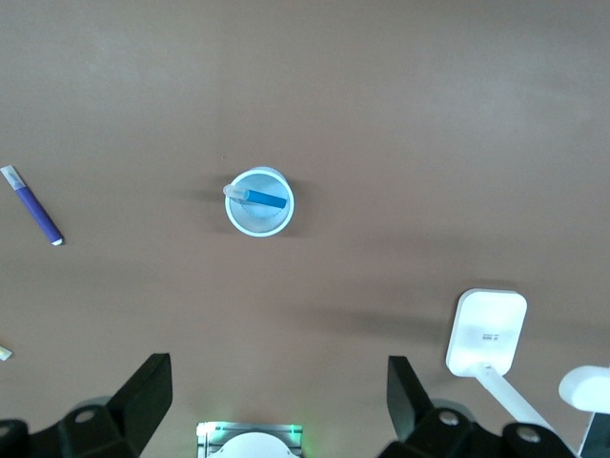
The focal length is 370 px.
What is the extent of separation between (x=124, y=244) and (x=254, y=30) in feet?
1.255

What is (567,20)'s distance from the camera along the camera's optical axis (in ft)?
1.771

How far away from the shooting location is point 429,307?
0.648 m

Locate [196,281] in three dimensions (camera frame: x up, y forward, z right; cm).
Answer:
(-8.4, 61.1, -18.3)

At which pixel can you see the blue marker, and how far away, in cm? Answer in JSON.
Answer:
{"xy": [262, 199], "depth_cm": 52.5}

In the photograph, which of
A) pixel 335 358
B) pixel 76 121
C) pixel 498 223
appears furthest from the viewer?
pixel 335 358

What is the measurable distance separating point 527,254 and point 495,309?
0.363ft

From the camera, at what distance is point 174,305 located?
0.621 meters

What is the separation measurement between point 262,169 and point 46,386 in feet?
1.816

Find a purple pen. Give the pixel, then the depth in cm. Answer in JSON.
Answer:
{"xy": [37, 213], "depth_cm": 55.8}

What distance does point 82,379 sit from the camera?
64.6 cm

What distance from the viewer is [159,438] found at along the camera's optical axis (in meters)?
0.687

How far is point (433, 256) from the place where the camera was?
2.048ft

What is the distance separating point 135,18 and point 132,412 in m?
0.558

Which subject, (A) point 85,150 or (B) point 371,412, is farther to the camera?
(B) point 371,412

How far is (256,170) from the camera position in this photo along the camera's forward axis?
0.486m

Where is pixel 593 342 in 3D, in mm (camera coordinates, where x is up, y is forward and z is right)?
(-210, 686, 537)

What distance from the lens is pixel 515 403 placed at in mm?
550
